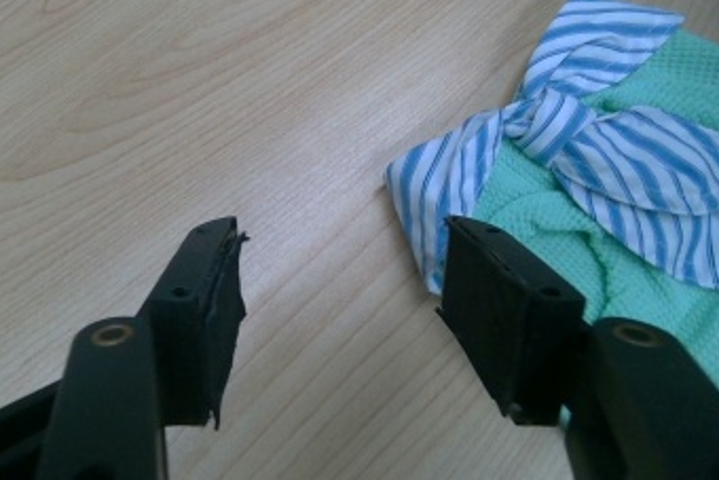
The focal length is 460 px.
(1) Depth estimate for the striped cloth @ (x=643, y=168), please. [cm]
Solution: Estimated at 16.1 cm.
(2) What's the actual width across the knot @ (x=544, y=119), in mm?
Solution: Somewhere near 24 mm.
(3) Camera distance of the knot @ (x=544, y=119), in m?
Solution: It's about 0.165 m away.
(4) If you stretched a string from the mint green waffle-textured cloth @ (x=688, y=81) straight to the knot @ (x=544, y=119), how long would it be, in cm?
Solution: Best guess: 6.5 cm.
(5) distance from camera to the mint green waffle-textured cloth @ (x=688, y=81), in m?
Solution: Around 0.176 m.
